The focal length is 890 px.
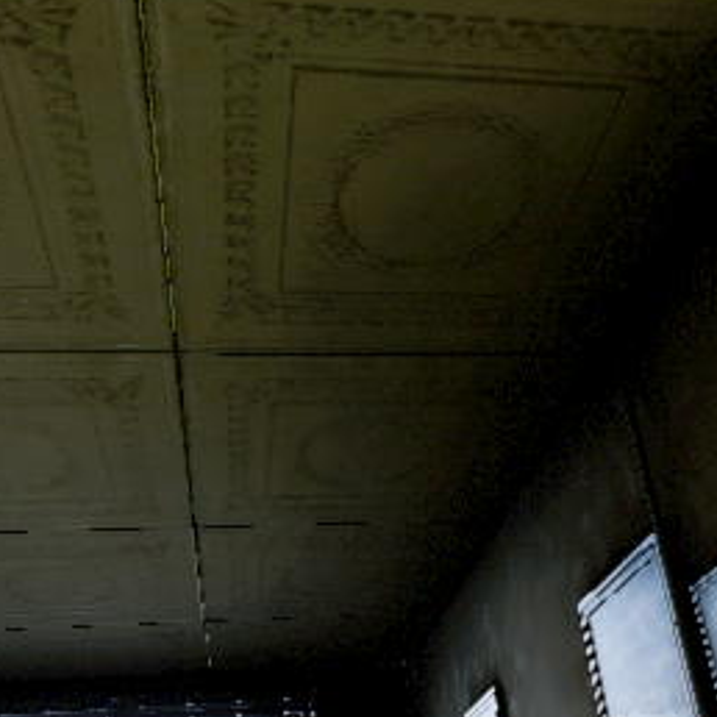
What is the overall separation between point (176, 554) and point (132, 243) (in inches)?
62.6

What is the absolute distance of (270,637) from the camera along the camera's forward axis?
156 inches

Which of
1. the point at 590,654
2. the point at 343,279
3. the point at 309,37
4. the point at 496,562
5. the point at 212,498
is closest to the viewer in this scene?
the point at 309,37

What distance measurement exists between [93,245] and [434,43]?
0.75m

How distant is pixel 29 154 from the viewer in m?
1.57

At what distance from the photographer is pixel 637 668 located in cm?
194

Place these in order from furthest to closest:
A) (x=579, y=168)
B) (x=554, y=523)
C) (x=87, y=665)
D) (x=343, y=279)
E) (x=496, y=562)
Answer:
(x=87, y=665)
(x=496, y=562)
(x=554, y=523)
(x=343, y=279)
(x=579, y=168)

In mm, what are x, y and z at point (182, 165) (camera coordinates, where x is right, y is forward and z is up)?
(-305, 1611, 325)

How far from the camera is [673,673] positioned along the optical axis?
1.78 metres

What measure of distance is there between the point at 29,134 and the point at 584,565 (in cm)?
166

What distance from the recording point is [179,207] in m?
1.69

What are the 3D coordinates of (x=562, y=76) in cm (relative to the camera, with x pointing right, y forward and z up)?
(34, 151, 45)

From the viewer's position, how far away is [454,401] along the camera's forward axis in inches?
92.1

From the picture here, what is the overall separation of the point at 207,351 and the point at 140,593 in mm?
1642

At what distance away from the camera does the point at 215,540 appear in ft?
9.77

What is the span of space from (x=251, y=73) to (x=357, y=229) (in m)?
0.40

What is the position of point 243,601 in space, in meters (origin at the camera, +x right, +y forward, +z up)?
(-0.46, 3.52, -0.99)

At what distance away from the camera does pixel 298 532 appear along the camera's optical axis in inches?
117

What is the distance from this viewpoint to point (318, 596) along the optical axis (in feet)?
11.6

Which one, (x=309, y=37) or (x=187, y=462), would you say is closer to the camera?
(x=309, y=37)

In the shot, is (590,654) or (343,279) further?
(590,654)

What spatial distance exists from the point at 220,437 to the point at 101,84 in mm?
1136

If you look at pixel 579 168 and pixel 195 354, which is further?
pixel 195 354
